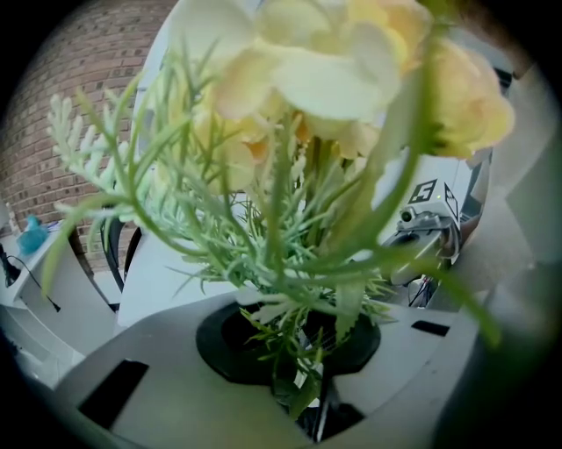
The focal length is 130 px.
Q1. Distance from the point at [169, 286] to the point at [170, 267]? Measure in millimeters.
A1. Approximately 53 millimeters.

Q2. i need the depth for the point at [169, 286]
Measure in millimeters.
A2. 234 millimeters from the camera.

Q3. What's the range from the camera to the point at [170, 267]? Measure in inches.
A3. Looks like 10.6 inches.

